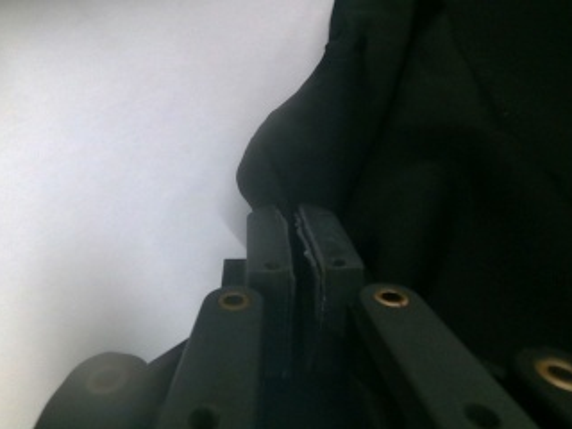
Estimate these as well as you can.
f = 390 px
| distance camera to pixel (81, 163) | 14.7 centimetres |
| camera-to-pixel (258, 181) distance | 13.4 centimetres |
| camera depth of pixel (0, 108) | 16.2 centimetres |
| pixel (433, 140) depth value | 15.7 centimetres |
